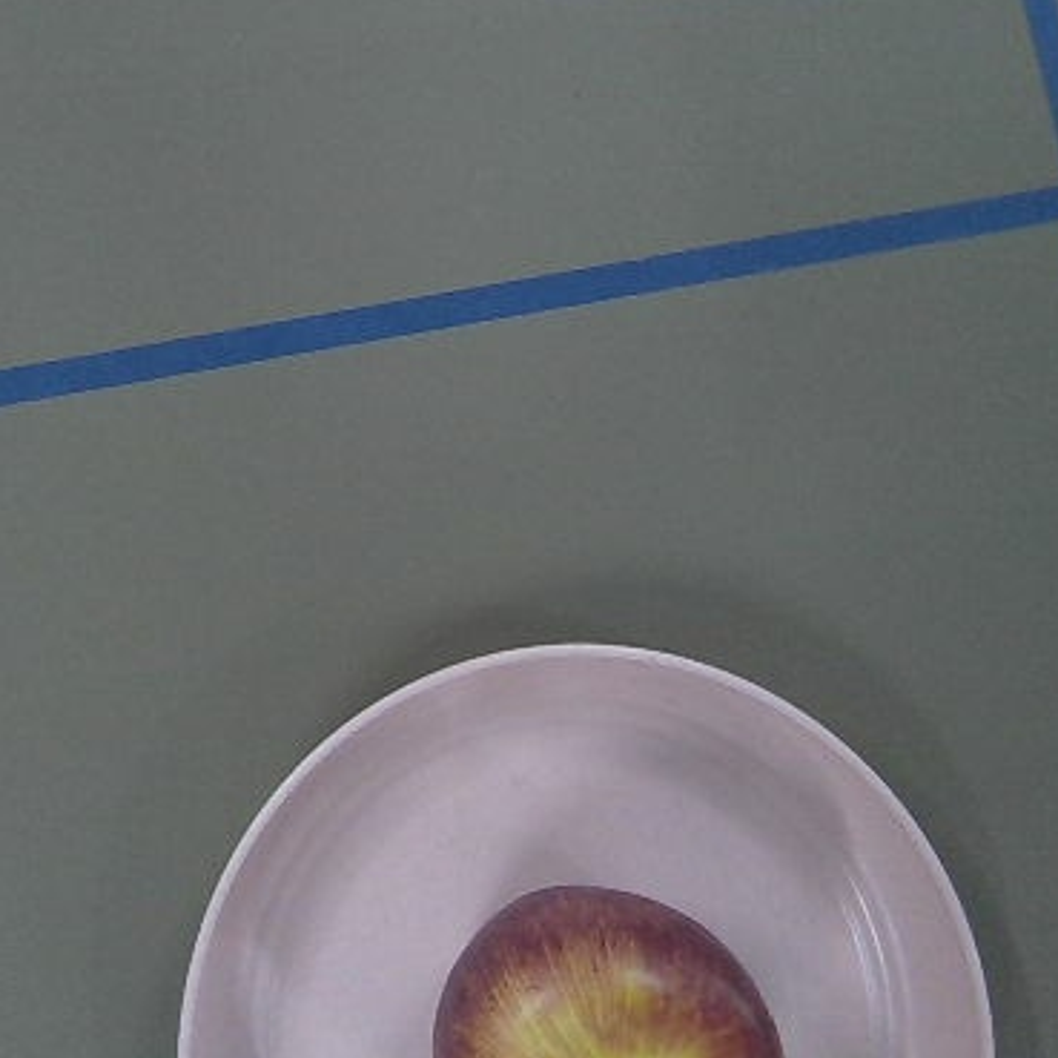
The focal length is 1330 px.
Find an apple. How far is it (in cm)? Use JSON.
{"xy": [612, 1033], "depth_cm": 28.0}
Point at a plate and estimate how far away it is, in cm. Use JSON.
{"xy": [362, 924], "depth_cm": 34.7}
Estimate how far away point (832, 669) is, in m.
0.364
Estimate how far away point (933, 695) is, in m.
0.363
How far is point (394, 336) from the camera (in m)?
0.371
